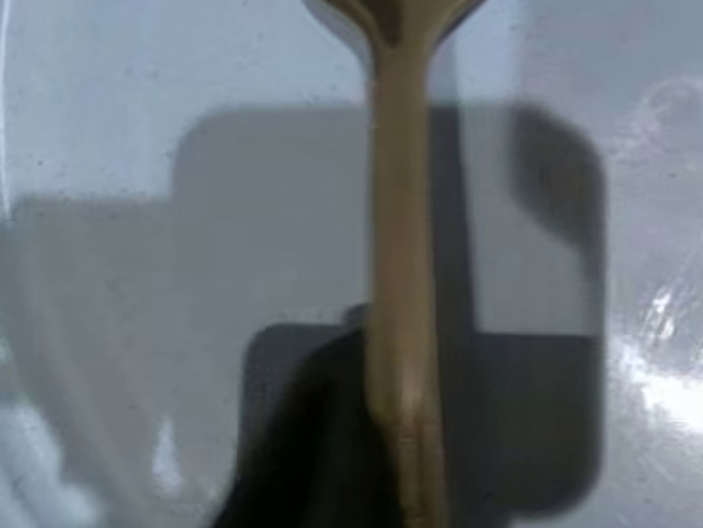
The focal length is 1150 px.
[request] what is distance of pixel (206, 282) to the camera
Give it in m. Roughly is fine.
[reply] Depth: 0.14m.
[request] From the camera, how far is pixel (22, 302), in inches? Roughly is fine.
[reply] About 5in from the camera.
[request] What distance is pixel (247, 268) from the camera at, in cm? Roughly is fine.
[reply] That's 13cm.
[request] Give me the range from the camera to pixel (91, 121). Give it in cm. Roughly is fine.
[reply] Roughly 14cm.
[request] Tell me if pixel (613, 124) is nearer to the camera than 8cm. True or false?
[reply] false
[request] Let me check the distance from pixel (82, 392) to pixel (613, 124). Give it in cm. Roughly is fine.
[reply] The distance is about 7cm.
